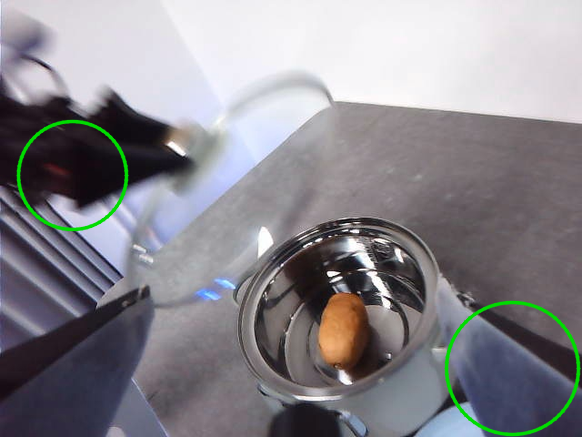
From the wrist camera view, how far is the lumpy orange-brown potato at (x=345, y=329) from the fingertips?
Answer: 13.4 in.
